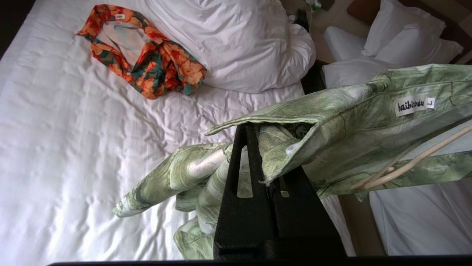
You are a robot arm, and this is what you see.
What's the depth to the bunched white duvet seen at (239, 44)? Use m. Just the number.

0.905

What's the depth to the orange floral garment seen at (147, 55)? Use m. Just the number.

0.791

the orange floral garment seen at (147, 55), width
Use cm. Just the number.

21.7

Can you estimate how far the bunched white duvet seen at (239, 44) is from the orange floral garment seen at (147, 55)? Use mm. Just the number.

340

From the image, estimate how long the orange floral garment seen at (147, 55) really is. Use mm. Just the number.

448

